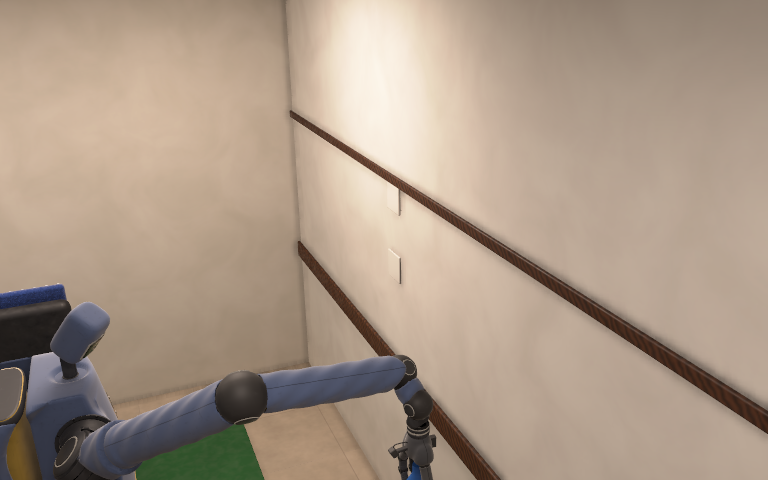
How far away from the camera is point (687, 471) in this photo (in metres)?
1.52

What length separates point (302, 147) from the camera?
406.3 cm

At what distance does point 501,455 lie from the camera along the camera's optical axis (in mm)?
2326

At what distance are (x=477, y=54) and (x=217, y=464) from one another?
8.833 feet

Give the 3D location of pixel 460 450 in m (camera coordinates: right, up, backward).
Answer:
(0.279, -0.766, -2.568)

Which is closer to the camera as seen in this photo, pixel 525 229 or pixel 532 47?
pixel 532 47

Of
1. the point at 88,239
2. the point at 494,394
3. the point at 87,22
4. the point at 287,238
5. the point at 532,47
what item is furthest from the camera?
the point at 287,238

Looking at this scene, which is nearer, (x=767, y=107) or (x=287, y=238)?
(x=767, y=107)

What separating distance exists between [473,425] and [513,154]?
1.03 metres

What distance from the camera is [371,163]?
2.99 metres

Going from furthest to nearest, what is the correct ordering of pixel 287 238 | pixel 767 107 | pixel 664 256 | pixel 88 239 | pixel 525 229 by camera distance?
pixel 287 238, pixel 88 239, pixel 525 229, pixel 664 256, pixel 767 107

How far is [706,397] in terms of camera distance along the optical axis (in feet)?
4.72

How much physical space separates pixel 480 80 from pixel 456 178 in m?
0.36

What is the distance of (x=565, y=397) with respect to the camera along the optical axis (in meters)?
1.92

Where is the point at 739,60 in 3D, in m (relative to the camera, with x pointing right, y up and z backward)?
(0.626, 0.316, -1.242)

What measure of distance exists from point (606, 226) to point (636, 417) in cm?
45.3

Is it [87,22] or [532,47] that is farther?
[87,22]

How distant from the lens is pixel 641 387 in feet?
5.32

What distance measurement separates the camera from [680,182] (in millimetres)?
1414

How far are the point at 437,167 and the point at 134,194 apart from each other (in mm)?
2192

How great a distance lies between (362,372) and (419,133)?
1.10 m

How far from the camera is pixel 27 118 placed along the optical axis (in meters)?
3.63

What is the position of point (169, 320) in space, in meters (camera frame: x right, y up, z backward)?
(-1.302, -0.489, -4.281)
